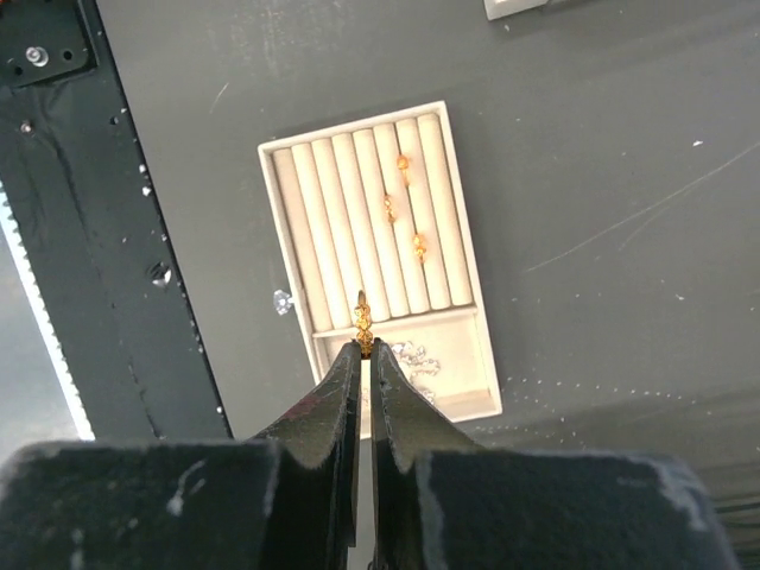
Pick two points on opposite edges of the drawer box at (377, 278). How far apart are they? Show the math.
Real size: about 13.4 cm
Edges: (293, 298), (474, 256)
Size in the image = sqrt((474 - 293)^2 + (298 - 256)^2) = 186 px
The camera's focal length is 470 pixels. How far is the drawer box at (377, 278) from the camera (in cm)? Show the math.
Depth = focal length * real size / size in the image = 470 * 13.4 / 186 = 33.9 cm
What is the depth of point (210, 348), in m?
0.380
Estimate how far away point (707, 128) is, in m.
0.330
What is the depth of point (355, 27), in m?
0.332
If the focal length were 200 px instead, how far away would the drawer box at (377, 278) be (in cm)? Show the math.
Depth = focal length * real size / size in the image = 200 * 13.4 / 186 = 14.4 cm
